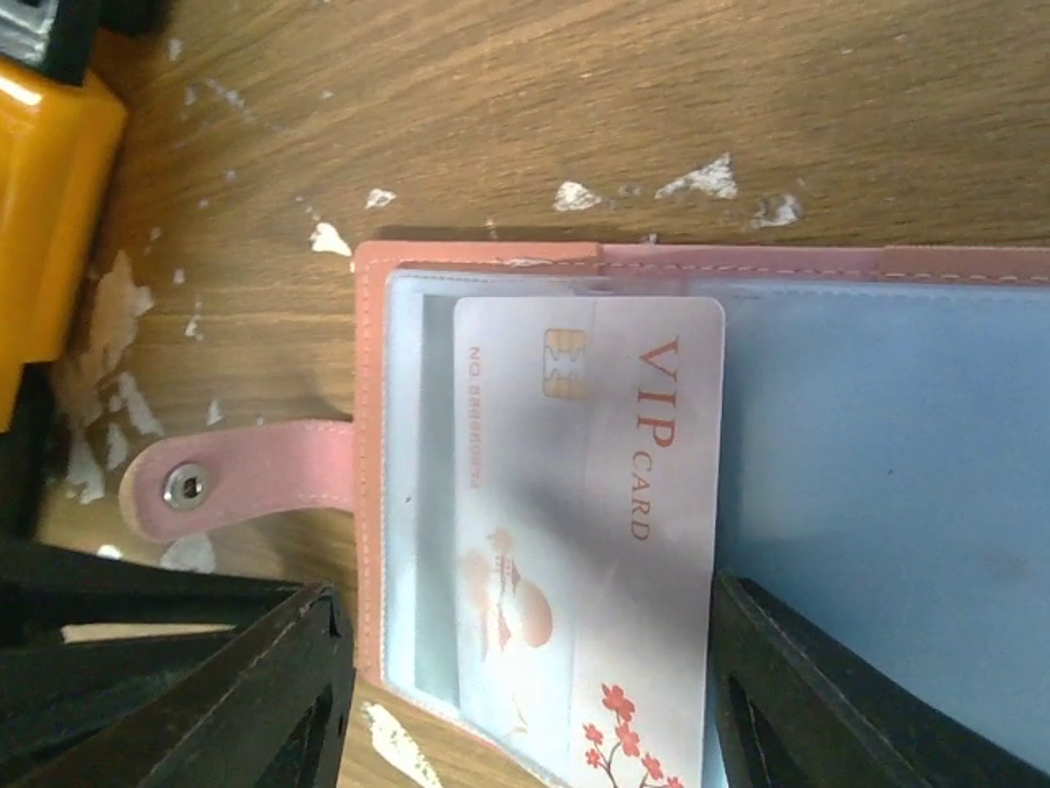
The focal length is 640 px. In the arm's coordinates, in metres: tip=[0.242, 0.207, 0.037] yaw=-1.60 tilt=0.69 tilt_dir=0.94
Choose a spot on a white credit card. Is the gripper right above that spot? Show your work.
White credit card: pixel (591, 493)
Spot straight below the gripper: (573, 589)
Gap right in the image ≈ 0.005 m
Gap up in the image ≈ 0.017 m
Image right, in the arm's axes = (cos(yaw), sin(yaw)) = (cos(-1.60), sin(-1.60)) = (-0.029, -1.000)
Image up, in the arm's axes = (-sin(yaw), cos(yaw)) = (1.000, -0.029)
Move = gap right · image right + gap up · image up = 0.005 · (-0.029, -1.000) + 0.017 · (1.000, -0.029) = (0.017, -0.005) m
Goal = tip + move = (0.242, 0.207) + (0.017, -0.005) = (0.259, 0.202) m
Length of the move = √(0.017² + (-0.005)²) = 0.018 m
Lined up (within 0.02 m)? 0.018 < 0.02, so yes
